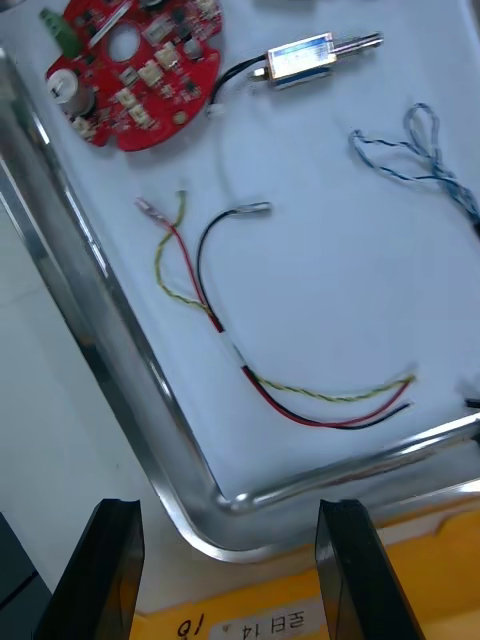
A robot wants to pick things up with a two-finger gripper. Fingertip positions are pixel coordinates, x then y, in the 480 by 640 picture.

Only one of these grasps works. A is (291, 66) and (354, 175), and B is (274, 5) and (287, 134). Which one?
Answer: B

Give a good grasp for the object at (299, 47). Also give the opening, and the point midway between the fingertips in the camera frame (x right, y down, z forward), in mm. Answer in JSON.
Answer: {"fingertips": [[292, 24], [307, 107]], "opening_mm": 37, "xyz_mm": [33, -121, 187]}

